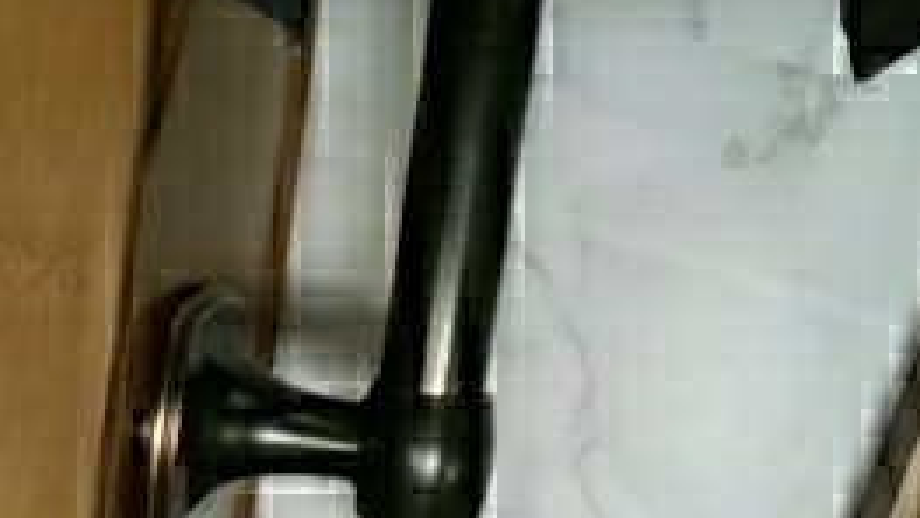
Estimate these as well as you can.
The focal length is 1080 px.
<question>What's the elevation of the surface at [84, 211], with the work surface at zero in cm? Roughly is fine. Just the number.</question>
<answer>13</answer>
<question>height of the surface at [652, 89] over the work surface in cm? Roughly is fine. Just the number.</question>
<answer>0</answer>
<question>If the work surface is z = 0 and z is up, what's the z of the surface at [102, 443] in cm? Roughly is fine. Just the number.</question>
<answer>12</answer>
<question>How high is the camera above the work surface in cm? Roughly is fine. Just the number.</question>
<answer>28</answer>
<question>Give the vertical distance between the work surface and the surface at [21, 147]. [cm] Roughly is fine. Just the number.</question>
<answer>13</answer>
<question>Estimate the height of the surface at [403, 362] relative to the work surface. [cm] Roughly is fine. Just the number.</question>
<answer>8</answer>
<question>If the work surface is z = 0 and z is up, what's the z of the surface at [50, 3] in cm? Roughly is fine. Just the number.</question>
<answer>13</answer>
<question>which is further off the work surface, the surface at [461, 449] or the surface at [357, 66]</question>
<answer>surface at [461, 449]</answer>
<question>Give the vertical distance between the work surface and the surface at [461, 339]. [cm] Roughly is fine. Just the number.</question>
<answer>8</answer>
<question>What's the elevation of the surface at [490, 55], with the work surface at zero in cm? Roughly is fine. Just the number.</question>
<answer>8</answer>
